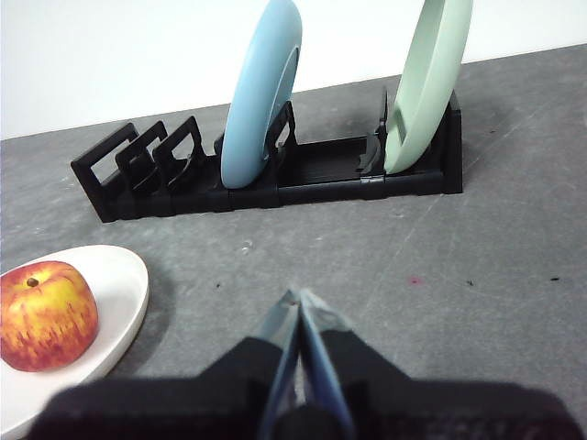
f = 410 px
**What is the range offset of the plate at (114, 290) behind the apple at (43, 313)? Give it in centimeters.**
9.3 cm.

**How far is it from the rack at (312, 174) over to the plate at (114, 290)? Give it in centimeters.**
23.1 cm.

**What depth does the camera see the rack at (312, 174) at? Give it in centimeters.**
46.2 cm.

**need distance the spot at pixel (534, 210) to the apple at (43, 313)
Give it in centimeters.**
36.9 cm.

**What's the range from the camera to the spot at pixel (359, 230)? Give it in centimeters.**
36.7 cm.

**Say the depth of the spot at pixel (534, 210). Give it in centimeters.**
33.7 cm.

